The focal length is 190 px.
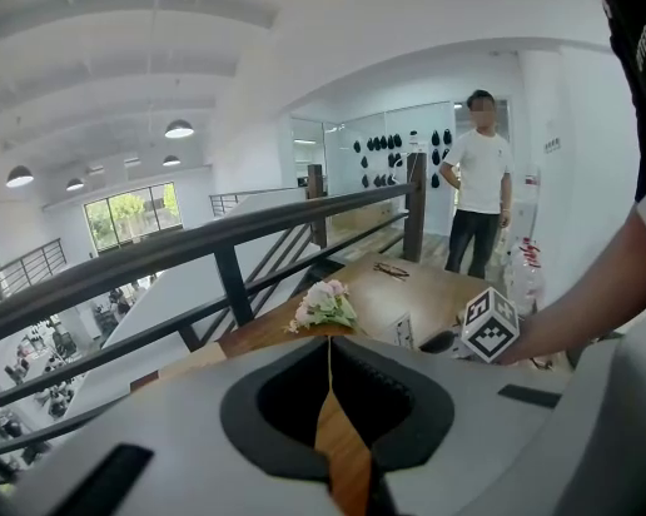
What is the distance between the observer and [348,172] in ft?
13.395

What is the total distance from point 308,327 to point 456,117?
157.85 inches

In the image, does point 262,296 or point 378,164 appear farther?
point 378,164

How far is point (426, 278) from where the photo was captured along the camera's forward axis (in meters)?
0.642

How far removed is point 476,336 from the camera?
0.711ft

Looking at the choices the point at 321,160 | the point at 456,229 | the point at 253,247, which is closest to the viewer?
the point at 456,229

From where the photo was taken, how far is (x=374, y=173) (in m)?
3.663

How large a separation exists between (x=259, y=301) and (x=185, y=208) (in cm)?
494.8

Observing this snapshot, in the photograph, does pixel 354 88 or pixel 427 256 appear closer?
pixel 427 256

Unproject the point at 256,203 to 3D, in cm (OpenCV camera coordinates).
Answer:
(-76.5, -61.5, 203.3)

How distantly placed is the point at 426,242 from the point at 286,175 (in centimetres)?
271.6

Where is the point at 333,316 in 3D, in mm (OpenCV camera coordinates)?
(28, 156, 495)

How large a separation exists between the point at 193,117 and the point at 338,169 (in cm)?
409.0

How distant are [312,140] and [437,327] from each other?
4.365 metres

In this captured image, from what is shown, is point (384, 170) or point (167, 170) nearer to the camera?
point (384, 170)

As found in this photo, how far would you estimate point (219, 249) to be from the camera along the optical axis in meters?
0.481

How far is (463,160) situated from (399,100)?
261.5 centimetres

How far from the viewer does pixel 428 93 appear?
89.71 inches

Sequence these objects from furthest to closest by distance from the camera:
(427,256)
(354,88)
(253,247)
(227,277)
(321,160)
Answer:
(321,160)
(354,88)
(427,256)
(253,247)
(227,277)

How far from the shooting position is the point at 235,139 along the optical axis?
357.5cm

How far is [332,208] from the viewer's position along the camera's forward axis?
2.482 feet

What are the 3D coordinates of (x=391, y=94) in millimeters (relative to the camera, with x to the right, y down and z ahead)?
(1261, -3013, 2666)

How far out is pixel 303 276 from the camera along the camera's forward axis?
2558 millimetres
